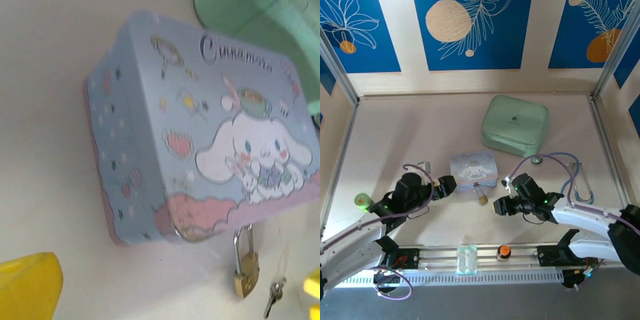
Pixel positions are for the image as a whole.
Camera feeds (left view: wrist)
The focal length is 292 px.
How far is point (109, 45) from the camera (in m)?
0.231
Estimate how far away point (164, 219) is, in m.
0.139
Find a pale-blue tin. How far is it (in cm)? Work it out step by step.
Pixel: (208, 129)
Opposite edges: (184, 24), (223, 230)
Size in the image = sqrt((223 - 184)^2 + (230 - 24)^2) = 210 px
True size: about 12.6 cm
Depth = focal length * true size / size in the image = 292 * 12.6 / 210 = 17.5 cm
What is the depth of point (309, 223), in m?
0.351
